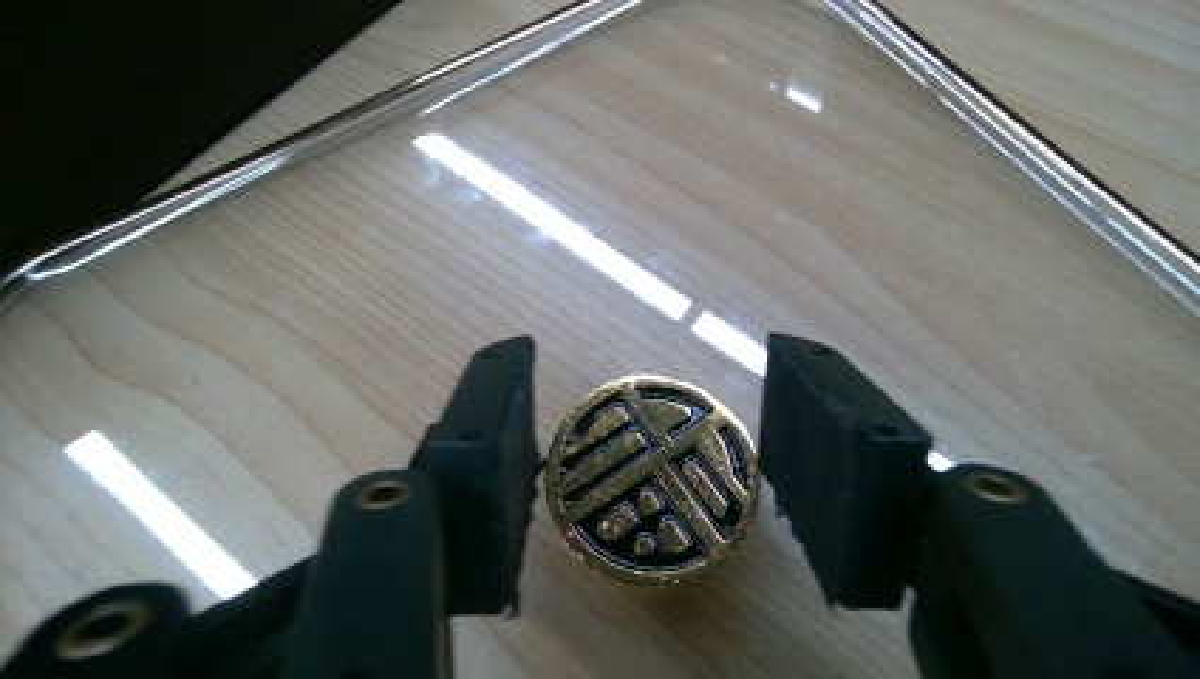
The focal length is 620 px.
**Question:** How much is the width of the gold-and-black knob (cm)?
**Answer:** 3.0 cm

